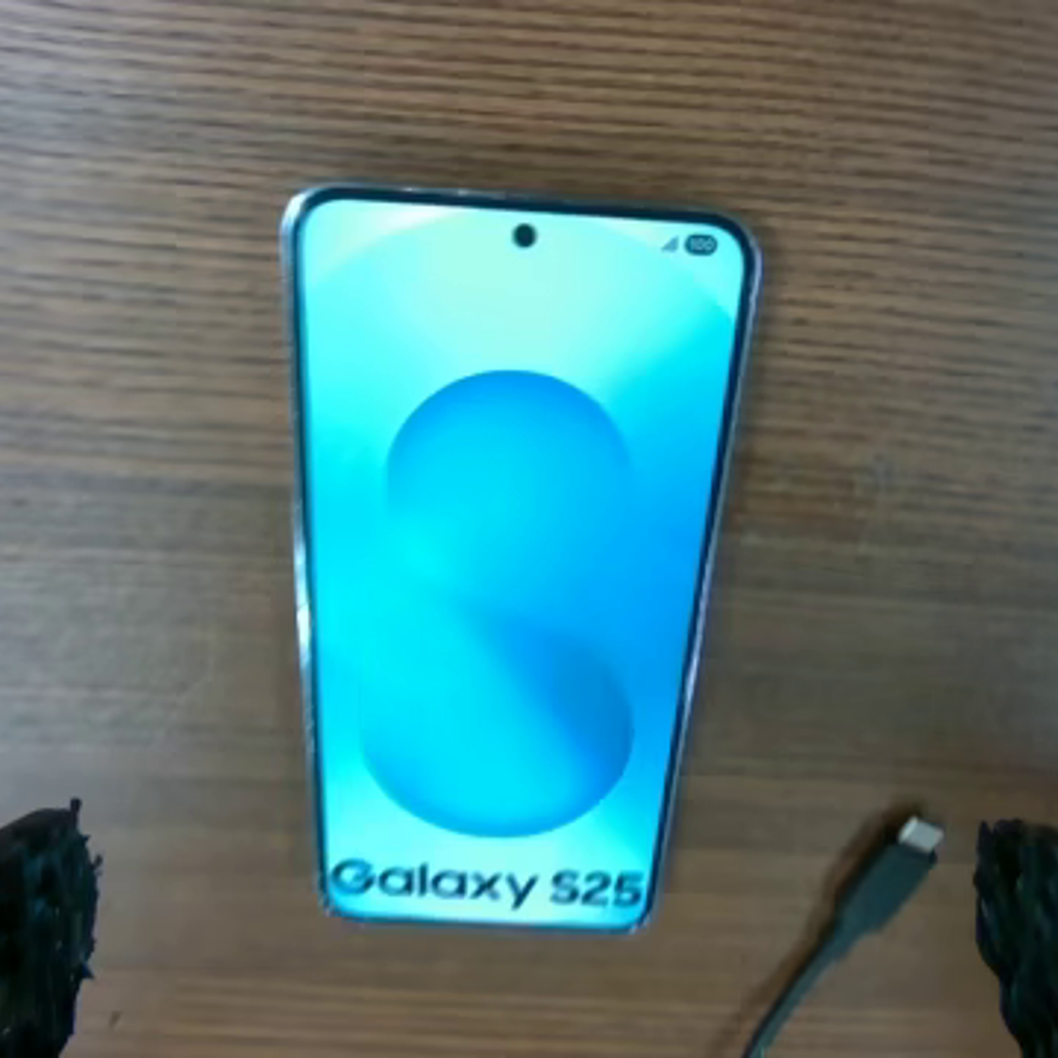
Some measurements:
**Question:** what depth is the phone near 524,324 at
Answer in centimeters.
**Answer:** 14.5 centimeters

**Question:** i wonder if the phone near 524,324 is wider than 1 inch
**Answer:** Yes

